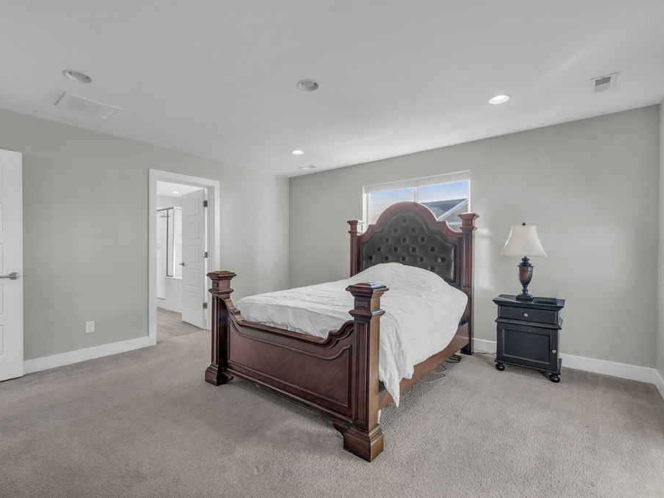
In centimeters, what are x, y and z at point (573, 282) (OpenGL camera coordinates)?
(235, -33, -330)

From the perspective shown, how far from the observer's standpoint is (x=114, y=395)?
8.41 ft

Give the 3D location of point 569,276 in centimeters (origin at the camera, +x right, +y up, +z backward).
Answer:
(233, -27, -331)

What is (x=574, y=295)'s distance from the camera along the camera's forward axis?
329 cm

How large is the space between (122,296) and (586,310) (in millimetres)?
4833

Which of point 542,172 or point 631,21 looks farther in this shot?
point 542,172

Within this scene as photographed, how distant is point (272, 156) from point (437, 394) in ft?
11.1

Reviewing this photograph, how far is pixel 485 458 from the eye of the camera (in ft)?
6.11

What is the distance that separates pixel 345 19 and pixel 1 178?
313cm

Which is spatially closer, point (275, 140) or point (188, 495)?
point (188, 495)

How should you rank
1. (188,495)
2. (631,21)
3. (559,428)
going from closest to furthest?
(188,495) → (631,21) → (559,428)

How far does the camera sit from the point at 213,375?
2.80 meters

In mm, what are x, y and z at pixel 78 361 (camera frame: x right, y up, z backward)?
(-2605, -1149, -3301)

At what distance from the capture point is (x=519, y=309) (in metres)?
3.15

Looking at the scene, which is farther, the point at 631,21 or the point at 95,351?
the point at 95,351

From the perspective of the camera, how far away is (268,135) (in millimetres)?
3592

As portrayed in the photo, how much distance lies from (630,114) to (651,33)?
139 cm

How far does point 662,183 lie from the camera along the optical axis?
9.25ft

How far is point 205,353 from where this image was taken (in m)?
3.65

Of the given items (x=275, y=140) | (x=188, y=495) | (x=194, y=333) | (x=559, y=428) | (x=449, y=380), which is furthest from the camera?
(x=194, y=333)

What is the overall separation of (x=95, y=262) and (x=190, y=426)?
232 cm

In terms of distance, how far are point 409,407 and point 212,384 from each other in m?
1.64

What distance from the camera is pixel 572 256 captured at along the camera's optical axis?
10.8ft
